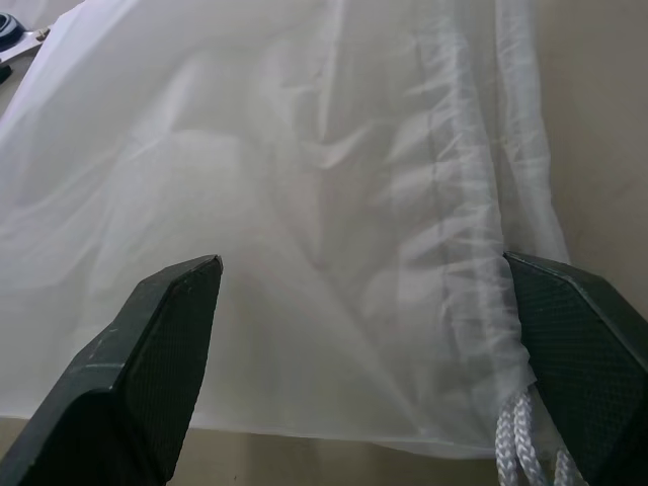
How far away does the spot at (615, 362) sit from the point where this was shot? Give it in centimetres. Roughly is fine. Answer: approx. 6 cm
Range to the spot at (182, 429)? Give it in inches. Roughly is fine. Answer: approx. 3 in
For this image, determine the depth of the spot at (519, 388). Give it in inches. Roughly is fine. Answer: approx. 3 in
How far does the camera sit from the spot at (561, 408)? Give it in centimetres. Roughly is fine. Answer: approx. 7 cm
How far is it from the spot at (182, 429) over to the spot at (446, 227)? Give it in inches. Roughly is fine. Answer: approx. 3 in
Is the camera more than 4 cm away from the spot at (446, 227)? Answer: yes
